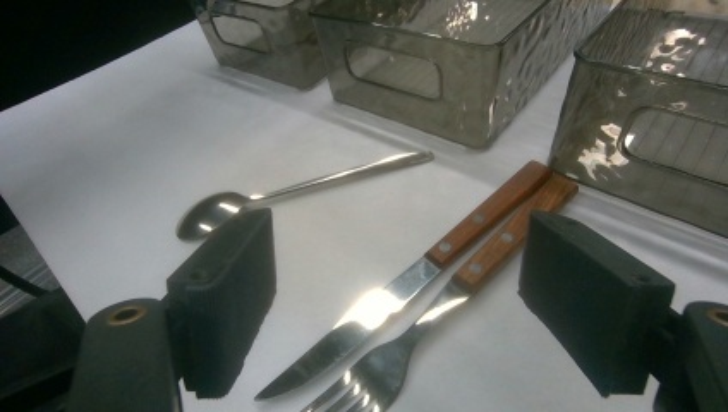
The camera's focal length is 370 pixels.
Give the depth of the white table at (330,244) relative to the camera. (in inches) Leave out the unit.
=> 8.9
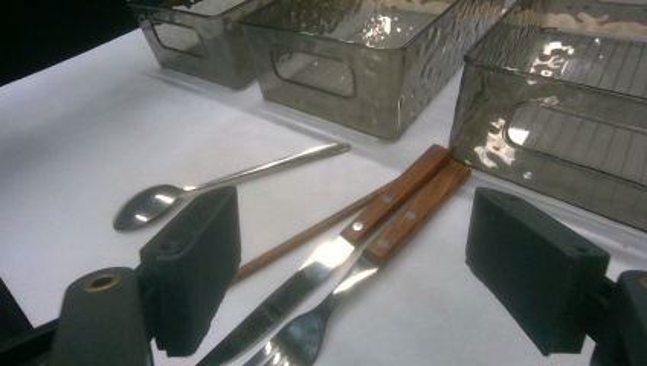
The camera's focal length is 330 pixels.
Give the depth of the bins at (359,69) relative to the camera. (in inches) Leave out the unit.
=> 9.1
